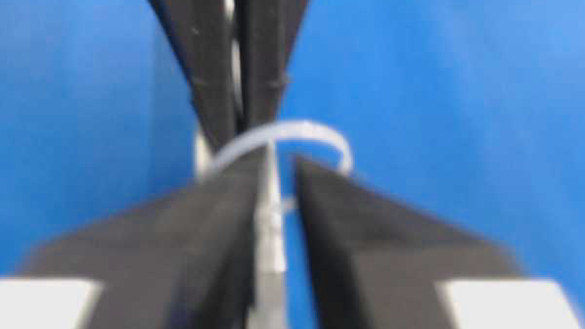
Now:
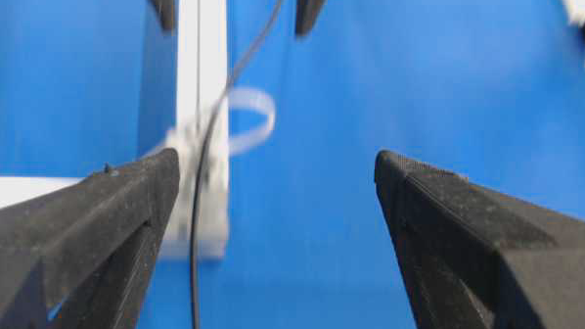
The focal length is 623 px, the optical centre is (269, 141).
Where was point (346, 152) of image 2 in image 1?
[467, 192]
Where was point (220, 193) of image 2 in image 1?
[273, 286]
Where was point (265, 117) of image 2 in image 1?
[336, 150]
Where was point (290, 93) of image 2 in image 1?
[369, 111]
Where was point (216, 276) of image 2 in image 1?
out of view
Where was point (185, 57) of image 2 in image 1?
hidden
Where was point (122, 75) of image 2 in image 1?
[124, 110]
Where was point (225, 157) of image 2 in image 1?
[276, 223]
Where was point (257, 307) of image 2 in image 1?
out of view
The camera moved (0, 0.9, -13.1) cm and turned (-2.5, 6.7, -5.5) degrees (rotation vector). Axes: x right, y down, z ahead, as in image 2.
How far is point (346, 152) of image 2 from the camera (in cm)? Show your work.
Same point in image 1: (467, 192)
Lens distortion: small
Corrected for the turn = (467, 192) rotated by (2.5, -6.7, 5.5) degrees = (385, 178)
Parallax in x = 385 - 346 = 39 px
Pixels from centre = 385 - 269 = 116 px
Depth = (focal length · move right - pixels from centre · move ahead) / parallax = (623 · 0 - 116 · (-13.1)) / 39 = (0 - (-1519.6)) / 39 = 1519.6 / 39 = 39.0 cm
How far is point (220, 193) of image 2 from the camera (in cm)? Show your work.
Same point in image 1: (273, 286)
Lens distortion: small
Corrected for the turn = (273, 286) rotated by (2.5, -6.7, 5.5) degrees = (188, 255)
Parallax in y = 255 - 193 = 62 px
Pixels from centre = 255 - 141 = 114 px
Depth = (focal length · move down - pixels from centre · move ahead) / parallax = (623 · 0.9 - 114 · (-13.1)) / 62 = (560.7 - (-1493.4)) / 62 = 2054.1 / 62 = 33.1 cm
